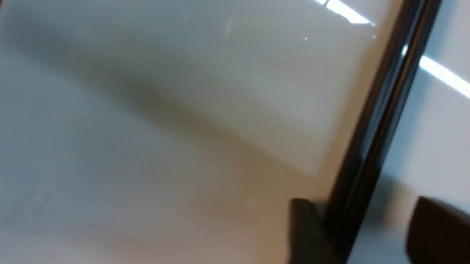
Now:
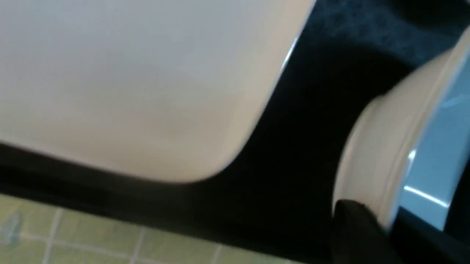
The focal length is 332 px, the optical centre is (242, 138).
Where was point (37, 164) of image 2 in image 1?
out of view
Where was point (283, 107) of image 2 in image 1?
out of view
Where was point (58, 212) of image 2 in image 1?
out of view
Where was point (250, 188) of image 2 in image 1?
out of view
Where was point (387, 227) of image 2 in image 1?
on the gripper
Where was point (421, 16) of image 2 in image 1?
out of view
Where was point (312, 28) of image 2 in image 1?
out of view
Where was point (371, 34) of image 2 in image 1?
out of view
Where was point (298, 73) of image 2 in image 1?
out of view
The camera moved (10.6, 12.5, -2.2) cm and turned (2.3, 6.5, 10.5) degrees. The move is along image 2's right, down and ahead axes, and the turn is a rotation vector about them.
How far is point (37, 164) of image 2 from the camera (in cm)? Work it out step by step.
Match in image 1: out of view, so can't triangulate
Depth ≈ 18.3 cm
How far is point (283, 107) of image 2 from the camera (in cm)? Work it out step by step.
Match in image 1: out of view, so can't triangulate
Depth ≈ 19.0 cm
